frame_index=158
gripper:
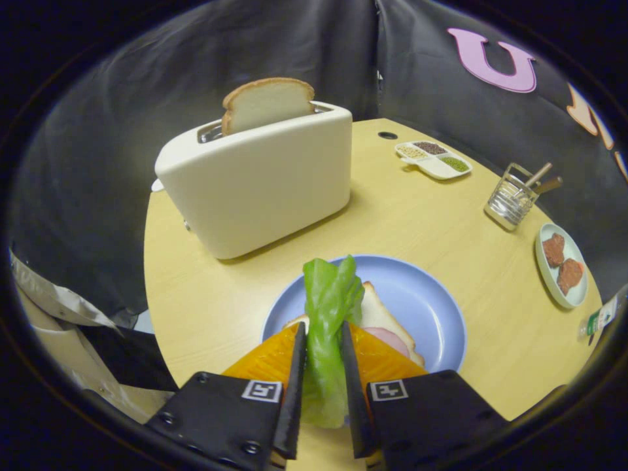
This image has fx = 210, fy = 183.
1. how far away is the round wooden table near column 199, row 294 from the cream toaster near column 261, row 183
19.8 centimetres
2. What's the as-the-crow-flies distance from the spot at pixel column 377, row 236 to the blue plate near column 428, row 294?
12.1 centimetres
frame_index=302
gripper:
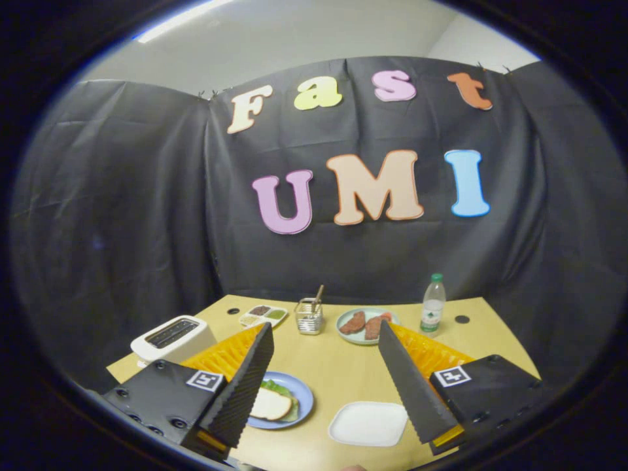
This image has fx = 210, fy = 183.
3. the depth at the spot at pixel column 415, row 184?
75.1 centimetres
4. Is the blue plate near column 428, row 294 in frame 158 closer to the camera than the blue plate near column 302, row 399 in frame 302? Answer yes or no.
Yes
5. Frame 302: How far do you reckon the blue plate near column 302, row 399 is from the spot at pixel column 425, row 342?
42.9 centimetres
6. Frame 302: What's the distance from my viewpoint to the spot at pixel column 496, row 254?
64.8 centimetres
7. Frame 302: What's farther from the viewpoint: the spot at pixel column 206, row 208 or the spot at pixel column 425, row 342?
The spot at pixel column 206, row 208
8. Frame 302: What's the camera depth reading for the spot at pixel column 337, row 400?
33.5 centimetres
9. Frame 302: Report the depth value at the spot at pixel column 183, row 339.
36.9 centimetres
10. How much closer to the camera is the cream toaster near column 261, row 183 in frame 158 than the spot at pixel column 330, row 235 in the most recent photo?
70.7 centimetres
